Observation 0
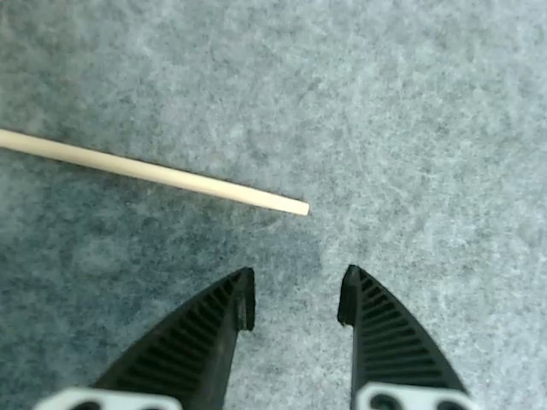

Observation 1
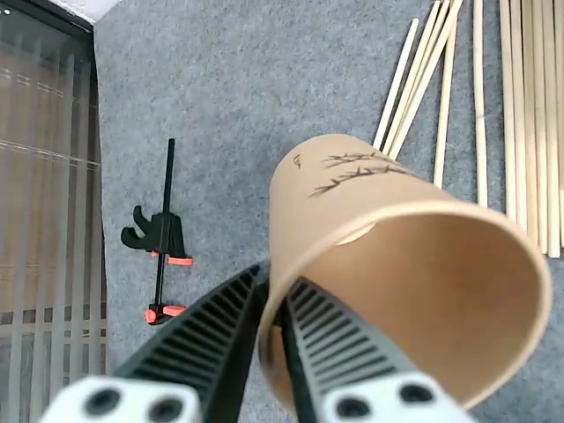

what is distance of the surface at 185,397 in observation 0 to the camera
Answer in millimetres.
approximately 77 mm
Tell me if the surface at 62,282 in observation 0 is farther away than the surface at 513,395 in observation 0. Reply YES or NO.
NO
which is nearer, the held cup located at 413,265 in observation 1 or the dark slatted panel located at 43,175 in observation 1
the held cup
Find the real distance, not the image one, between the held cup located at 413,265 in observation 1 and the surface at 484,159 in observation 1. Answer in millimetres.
approximately 131 mm
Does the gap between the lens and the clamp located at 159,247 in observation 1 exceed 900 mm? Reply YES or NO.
NO
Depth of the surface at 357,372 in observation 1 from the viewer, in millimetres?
approximately 82 mm
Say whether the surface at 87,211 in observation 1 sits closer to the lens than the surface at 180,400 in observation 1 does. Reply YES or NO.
NO
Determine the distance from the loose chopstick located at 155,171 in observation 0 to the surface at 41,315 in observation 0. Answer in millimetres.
approximately 58 mm
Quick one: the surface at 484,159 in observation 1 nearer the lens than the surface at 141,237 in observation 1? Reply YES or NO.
YES
